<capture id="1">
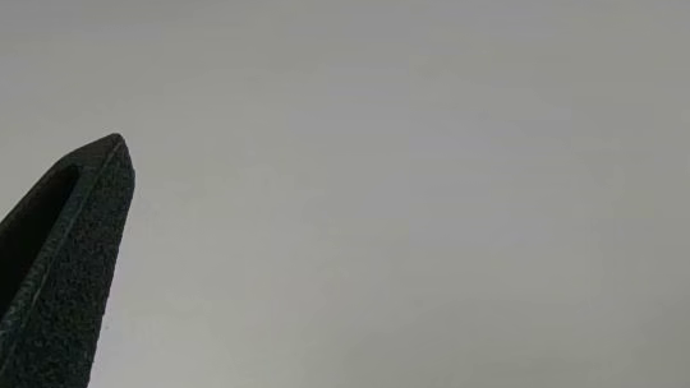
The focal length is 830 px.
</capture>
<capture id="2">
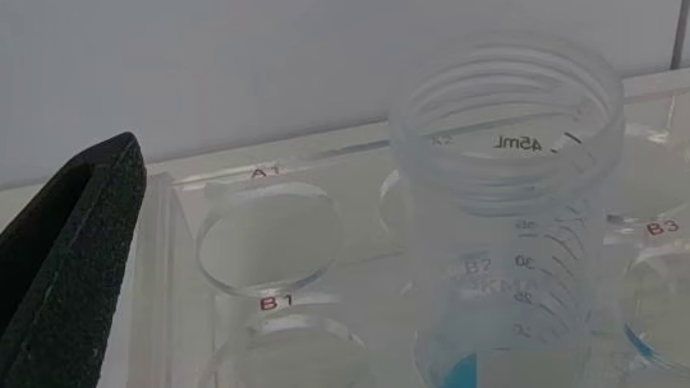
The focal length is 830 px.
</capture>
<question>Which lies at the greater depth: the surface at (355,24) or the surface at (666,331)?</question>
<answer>the surface at (355,24)</answer>
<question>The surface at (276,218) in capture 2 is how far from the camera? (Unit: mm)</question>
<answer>174 millimetres</answer>
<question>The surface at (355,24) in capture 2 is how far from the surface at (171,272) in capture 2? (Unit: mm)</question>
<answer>140 millimetres</answer>
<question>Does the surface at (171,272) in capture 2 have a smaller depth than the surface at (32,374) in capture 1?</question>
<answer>no</answer>
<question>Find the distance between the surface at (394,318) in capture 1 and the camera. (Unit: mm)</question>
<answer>261 millimetres</answer>
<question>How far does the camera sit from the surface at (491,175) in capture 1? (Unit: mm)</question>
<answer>301 millimetres</answer>
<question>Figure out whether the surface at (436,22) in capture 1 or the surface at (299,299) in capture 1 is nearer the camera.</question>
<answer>the surface at (299,299) in capture 1</answer>
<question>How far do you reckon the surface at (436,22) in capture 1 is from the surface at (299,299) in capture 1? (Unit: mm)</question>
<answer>163 millimetres</answer>
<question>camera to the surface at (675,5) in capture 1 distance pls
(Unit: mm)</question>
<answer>366 millimetres</answer>
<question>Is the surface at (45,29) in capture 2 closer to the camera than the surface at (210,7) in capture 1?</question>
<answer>yes</answer>
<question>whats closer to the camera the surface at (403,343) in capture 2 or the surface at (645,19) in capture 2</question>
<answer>the surface at (403,343) in capture 2</answer>
